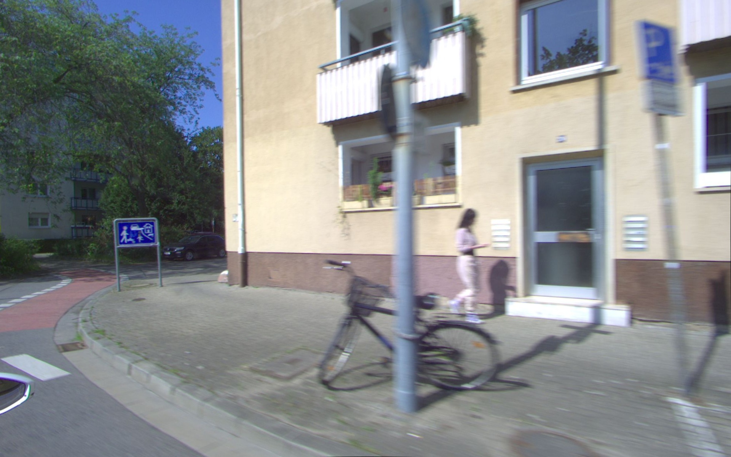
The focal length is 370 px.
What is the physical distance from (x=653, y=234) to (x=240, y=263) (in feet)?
27.0

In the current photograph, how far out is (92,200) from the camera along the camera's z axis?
37.5 metres

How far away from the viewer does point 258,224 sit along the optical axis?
9.18 m

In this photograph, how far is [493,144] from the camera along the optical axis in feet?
20.3

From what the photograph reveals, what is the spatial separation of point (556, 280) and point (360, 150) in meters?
5.04

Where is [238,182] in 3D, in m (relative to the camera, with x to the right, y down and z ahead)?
(-3.25, -1.29, 9.53)

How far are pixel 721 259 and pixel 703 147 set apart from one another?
1398mm

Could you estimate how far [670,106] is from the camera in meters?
3.18

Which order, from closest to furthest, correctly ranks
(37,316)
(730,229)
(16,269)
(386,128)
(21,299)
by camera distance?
(386,128)
(730,229)
(37,316)
(21,299)
(16,269)

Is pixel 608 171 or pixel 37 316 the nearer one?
pixel 608 171

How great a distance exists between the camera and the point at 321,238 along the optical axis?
8.14 metres

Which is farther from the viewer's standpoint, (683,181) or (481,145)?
(481,145)

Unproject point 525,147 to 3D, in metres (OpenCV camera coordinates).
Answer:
(2.54, -1.35, 5.94)

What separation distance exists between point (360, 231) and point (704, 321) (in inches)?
213

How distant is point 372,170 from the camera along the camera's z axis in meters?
8.93

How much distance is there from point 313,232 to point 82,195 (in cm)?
4111

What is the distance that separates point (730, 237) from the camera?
471 cm

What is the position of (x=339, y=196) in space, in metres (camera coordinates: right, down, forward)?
(-0.56, -0.79, 7.86)

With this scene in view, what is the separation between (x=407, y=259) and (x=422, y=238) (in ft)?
13.3

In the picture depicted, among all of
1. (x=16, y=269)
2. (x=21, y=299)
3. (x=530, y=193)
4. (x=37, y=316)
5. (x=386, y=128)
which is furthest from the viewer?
(x=16, y=269)

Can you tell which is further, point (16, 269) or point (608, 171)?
point (16, 269)

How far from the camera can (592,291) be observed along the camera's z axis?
5698mm

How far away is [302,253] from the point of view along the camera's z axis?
8.46m
